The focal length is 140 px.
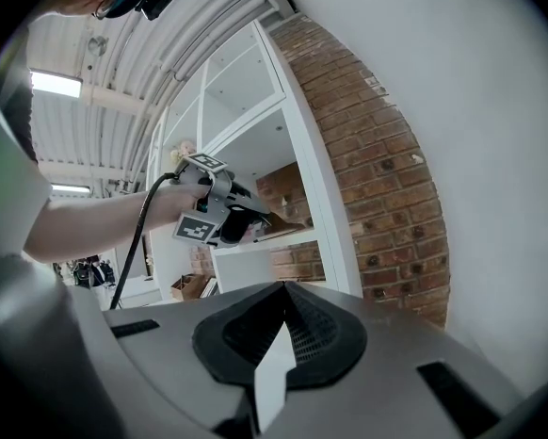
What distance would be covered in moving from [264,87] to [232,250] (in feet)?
1.98

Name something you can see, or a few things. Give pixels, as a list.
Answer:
- plate (282, 223)

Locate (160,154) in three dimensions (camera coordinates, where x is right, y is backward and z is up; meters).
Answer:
(-0.606, -0.603, 0.330)

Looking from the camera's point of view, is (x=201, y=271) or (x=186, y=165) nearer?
(x=186, y=165)

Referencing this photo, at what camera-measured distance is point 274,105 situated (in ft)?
0.74

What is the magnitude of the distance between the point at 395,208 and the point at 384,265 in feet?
0.61

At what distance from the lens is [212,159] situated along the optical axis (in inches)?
9.71

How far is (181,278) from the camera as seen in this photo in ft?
2.48

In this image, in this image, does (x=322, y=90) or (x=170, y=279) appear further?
(x=170, y=279)

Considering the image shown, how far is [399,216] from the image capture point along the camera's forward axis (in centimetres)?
35.0

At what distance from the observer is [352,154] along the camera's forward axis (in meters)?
0.42

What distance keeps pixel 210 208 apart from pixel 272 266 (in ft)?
1.20

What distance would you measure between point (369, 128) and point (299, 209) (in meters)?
0.40

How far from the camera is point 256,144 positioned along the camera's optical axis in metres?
0.32

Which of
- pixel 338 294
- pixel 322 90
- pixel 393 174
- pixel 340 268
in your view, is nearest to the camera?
pixel 338 294

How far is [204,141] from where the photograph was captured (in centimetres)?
37.0

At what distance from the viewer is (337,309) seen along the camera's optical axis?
0.07 m

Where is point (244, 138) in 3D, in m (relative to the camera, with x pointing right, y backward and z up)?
(-0.070, -0.293, 0.183)
